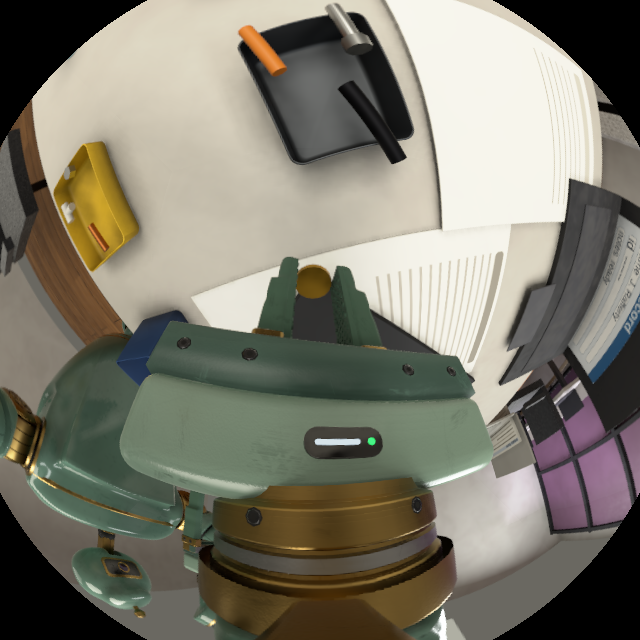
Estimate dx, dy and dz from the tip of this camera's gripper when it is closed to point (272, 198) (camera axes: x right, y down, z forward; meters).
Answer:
(-0.045, -0.091, 0.046)

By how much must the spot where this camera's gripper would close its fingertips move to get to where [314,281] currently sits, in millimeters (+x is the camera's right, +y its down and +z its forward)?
(0, 5, 1)

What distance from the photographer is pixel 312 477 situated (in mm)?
37

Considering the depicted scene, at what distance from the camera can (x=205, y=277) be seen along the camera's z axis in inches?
9.84

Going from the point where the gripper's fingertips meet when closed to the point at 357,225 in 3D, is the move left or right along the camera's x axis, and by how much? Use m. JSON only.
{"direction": "right", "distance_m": 0.044}

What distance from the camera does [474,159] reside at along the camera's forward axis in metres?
0.151

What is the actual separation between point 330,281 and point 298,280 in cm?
2.2

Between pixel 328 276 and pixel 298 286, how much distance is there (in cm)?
2.2

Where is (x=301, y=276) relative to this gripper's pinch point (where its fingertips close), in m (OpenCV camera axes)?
(-0.009, 0.002, -0.002)

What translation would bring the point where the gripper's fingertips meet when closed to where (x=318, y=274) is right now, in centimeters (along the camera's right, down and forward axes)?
(0.2, 0.1, -0.2)

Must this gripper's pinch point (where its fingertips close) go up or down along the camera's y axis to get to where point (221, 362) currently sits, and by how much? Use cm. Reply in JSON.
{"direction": "down", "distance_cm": 4.4}

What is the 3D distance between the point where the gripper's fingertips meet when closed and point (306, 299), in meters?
0.112

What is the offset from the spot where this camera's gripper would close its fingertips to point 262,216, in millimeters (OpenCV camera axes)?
(-57, -77, 58)

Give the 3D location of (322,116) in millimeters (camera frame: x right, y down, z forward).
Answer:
(2, -188, 140)

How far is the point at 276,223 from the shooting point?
214 mm

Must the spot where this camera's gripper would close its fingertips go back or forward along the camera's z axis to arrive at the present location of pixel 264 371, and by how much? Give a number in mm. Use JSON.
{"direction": "back", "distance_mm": 93}

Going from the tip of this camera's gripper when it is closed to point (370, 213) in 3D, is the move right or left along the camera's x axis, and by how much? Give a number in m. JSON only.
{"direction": "right", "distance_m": 0.057}

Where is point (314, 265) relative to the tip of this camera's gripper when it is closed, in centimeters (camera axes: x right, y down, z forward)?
(0.0, -0.5, -0.5)

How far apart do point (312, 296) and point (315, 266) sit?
0.079ft

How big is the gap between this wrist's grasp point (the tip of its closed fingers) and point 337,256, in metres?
0.102
